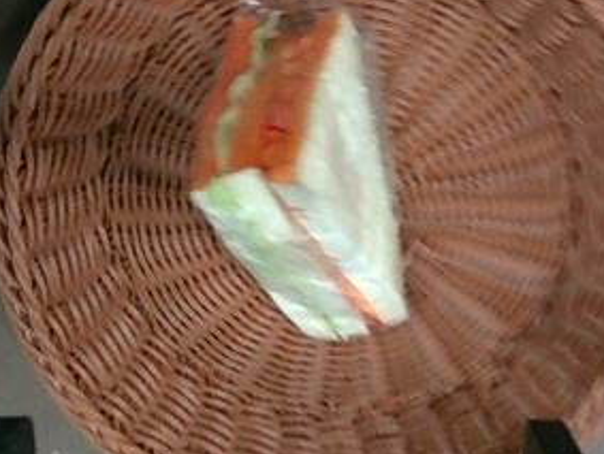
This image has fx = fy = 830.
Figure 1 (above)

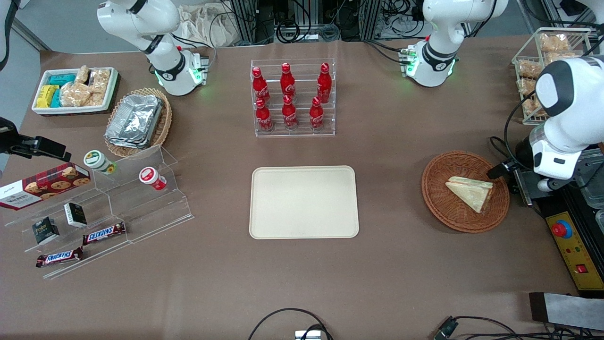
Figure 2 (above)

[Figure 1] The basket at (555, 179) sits 14.6 in from the camera.
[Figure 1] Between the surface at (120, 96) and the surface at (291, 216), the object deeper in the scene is the surface at (120, 96).
